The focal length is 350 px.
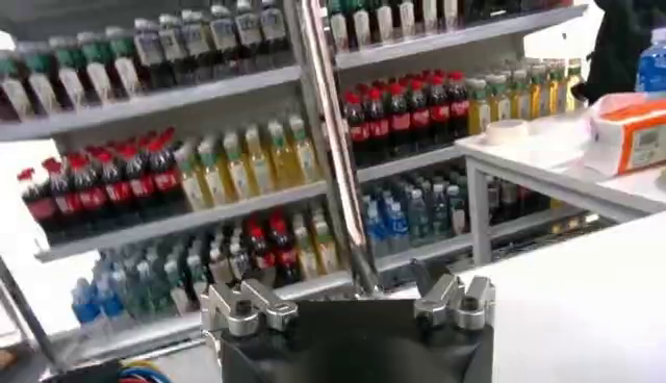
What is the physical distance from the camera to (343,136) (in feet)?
3.126

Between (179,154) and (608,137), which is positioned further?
(179,154)

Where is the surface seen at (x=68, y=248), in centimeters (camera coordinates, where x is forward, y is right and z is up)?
(101.2, -79.9, -14.9)

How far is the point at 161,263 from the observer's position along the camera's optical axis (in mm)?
1150

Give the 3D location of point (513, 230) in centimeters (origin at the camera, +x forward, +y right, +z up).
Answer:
(124.5, 64.1, -11.8)

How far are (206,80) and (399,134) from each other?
619 millimetres

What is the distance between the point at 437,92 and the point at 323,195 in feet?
1.744

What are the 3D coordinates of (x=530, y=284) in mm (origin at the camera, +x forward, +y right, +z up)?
(359, 203, -91)

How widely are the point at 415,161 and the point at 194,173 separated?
705mm

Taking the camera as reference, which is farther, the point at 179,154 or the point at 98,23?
the point at 98,23

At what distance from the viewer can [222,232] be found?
4.116 ft

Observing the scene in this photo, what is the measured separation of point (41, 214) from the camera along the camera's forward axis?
1002 millimetres

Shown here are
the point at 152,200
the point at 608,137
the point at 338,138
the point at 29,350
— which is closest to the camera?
the point at 608,137

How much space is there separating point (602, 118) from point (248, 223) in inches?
40.59

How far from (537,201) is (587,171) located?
73.2 centimetres

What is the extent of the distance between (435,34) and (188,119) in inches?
36.20

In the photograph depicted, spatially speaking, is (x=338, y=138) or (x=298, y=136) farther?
(x=298, y=136)

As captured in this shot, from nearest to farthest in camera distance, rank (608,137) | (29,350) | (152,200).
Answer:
1. (608,137)
2. (152,200)
3. (29,350)

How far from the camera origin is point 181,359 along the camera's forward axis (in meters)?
0.355

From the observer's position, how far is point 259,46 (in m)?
1.026

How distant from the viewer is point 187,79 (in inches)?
40.07

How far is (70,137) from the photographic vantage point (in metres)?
1.245

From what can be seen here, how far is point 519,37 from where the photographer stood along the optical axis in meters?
1.451
